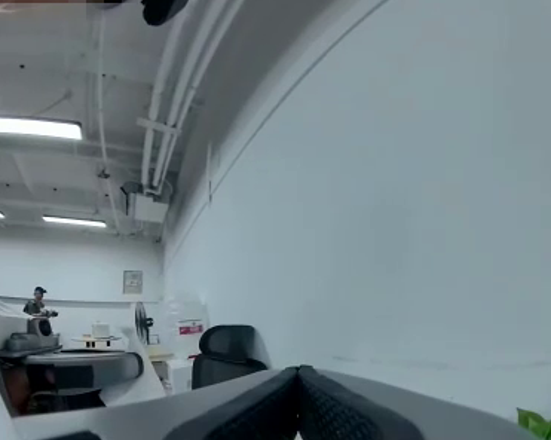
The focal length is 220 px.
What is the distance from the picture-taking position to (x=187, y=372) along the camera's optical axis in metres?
1.274

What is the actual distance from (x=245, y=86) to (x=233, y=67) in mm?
607

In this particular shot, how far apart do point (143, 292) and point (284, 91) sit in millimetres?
5205

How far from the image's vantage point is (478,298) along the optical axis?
11.07 inches

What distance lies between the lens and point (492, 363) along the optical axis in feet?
0.739

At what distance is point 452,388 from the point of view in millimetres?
266

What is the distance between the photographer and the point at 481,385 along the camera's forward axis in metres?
0.225

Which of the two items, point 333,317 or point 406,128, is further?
point 333,317

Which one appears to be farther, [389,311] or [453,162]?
[389,311]

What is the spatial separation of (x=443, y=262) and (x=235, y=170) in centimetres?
126.9

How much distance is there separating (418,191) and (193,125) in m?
2.859

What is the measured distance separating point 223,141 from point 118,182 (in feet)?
7.889

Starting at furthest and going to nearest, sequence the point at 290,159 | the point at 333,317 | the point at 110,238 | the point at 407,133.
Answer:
the point at 110,238, the point at 290,159, the point at 333,317, the point at 407,133

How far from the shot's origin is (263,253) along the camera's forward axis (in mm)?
945

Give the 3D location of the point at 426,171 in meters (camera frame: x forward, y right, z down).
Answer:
(0.417, 0.317, -0.113)

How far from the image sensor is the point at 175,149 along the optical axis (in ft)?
9.857

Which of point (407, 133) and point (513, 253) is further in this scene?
point (407, 133)

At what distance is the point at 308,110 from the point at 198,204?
1613mm

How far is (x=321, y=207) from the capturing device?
68.6cm

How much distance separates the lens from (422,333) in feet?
1.155

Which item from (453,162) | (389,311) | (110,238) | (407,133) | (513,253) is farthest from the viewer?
(110,238)

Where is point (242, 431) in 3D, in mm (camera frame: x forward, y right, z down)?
(53, -13, 67)

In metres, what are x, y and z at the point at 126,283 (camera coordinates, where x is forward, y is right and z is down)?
(4.496, -3.351, 1.295)
